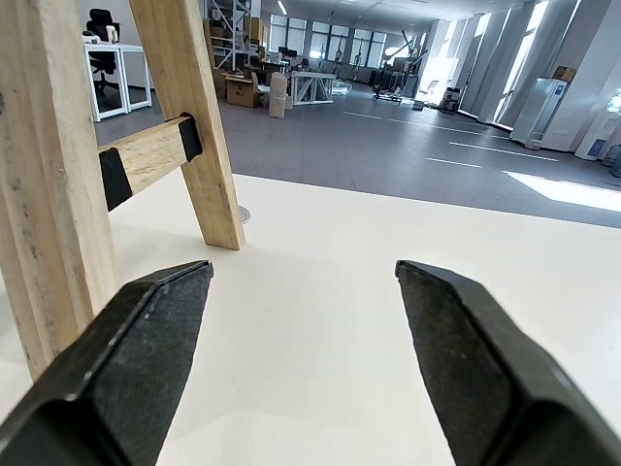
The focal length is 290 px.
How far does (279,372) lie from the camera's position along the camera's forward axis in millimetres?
185

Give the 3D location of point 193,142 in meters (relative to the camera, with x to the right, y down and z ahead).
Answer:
(-0.082, -0.080, 0.215)

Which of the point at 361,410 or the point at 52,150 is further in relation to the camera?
the point at 361,410

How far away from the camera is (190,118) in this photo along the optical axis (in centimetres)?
21.1

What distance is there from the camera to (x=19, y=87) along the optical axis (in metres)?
0.086

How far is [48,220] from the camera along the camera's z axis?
0.102 m

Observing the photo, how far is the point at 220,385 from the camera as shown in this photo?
173 millimetres

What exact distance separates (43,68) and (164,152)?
10.1 cm

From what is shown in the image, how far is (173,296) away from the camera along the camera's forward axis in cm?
7.5

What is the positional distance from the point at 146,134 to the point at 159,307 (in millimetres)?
144

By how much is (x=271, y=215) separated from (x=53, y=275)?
26.1cm

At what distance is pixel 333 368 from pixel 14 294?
16.5cm

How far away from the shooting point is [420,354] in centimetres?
8.5

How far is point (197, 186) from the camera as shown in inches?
9.87

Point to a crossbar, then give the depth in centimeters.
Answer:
[147, 156], 17.1 centimeters

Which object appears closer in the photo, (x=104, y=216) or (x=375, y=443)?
(x=104, y=216)

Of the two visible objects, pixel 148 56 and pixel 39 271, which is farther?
pixel 148 56

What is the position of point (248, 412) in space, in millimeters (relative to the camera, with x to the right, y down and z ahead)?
(-32, 89, 164)
